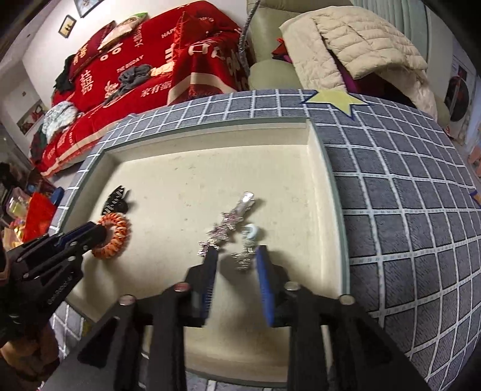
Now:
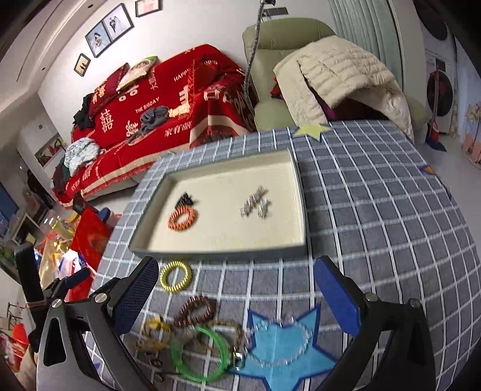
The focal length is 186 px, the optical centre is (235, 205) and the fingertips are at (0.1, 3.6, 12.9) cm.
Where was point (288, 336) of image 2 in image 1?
out of view
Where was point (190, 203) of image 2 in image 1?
[122, 207]
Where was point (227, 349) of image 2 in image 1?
out of view
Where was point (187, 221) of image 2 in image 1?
[110, 244]
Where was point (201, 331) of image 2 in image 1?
out of view
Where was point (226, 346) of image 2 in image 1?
out of view
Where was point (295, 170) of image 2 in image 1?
[324, 162]
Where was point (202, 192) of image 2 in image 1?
[149, 186]
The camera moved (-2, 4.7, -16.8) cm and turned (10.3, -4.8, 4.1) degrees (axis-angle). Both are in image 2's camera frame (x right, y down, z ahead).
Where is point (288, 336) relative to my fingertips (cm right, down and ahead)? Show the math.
In image 1: out of view, so can't triangulate
Estimated depth ≈ 16.3 cm
Right of the camera ≈ 5.9 cm
Down from the camera ≈ 14.6 cm
Offset = (right, down, depth) - fingertips = (5.9, 14.6, 16.3) - (0.1, 3.6, 12.9) = (5.8, 11.0, 3.4) cm
Would the fingertips close on that exact spot? no
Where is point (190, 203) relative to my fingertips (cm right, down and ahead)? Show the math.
In image 1: (122, 207)
Lens distortion: too large to triangulate
Estimated depth ≈ 35.6 cm
Right of the camera ≈ -8.9 cm
Down from the camera ≈ -0.5 cm
Offset = (right, down, depth) - fingertips = (-8.9, -0.5, 35.6) - (0.1, 3.6, 12.9) = (-9.0, -4.1, 22.7) cm
Would the fingertips close on that exact spot? no
